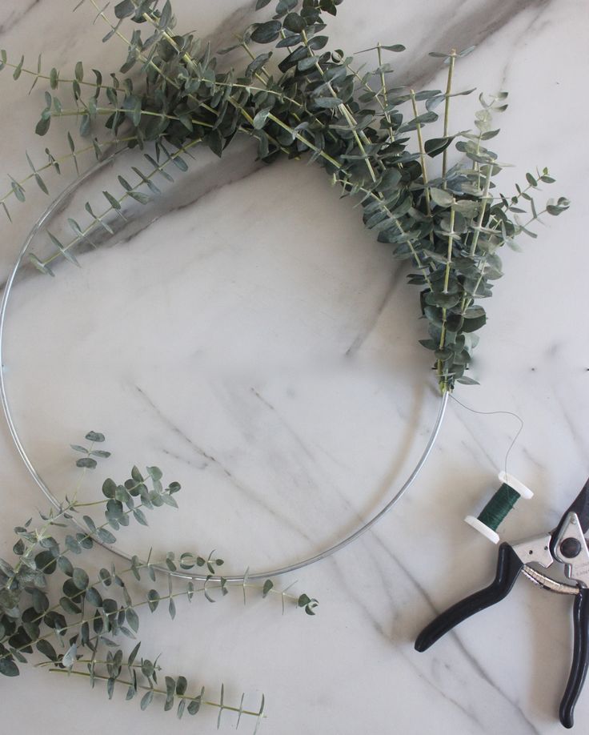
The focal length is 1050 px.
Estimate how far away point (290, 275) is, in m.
0.809
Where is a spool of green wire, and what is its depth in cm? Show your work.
Pixel: (499, 507)
Endpoints: (479, 532), (518, 480)
Apparent size = √((518 - 479)² + (532 - 480)²) = 65 px
Physical size ≈ 4.9 cm
Distance from the camera = focal length × physical size / apparent size = 1050 × 4.9 / 65 = 79.2 cm
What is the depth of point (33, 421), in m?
0.816
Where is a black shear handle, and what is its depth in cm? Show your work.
Pixel: (476, 600)
Endpoints: (415, 648), (522, 563)
Apparent size = √((522 - 415)² + (648 - 563)²) = 137 px
Physical size ≈ 10.3 cm
Distance from the camera = focal length × physical size / apparent size = 1050 × 10.3 / 137 = 78.9 cm
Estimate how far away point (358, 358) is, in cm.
80.9
